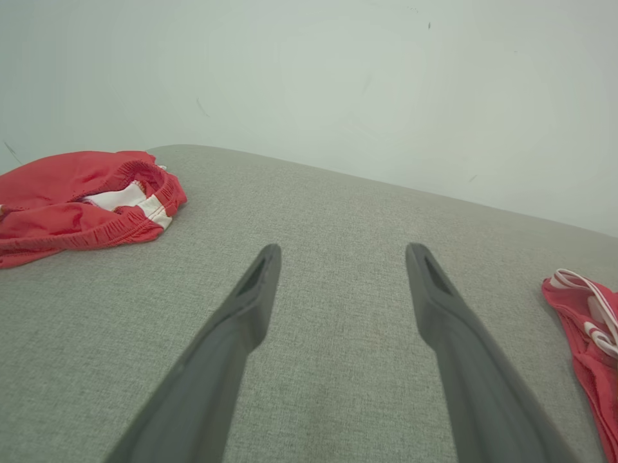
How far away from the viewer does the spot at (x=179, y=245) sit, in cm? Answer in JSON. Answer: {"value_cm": 28.0}
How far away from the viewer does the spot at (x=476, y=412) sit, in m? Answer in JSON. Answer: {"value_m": 0.056}
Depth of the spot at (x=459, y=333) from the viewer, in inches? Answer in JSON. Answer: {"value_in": 2.7}
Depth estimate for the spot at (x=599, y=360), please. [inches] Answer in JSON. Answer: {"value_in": 8.1}
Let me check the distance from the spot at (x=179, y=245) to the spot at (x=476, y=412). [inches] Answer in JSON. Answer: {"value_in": 10.5}
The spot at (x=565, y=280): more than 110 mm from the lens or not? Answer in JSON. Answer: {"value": true}
